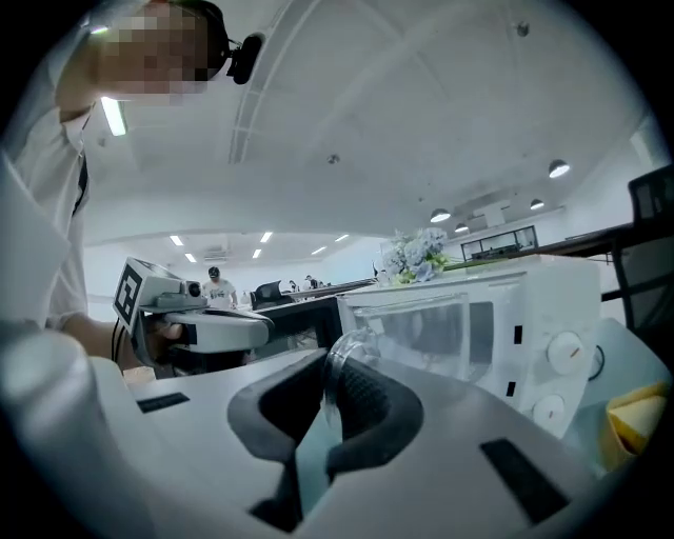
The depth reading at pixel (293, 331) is 1.0 ft.
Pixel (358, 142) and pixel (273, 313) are 10.4 ft apart.
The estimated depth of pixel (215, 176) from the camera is 6.4 ft.
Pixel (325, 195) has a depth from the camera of 10.1 ft.
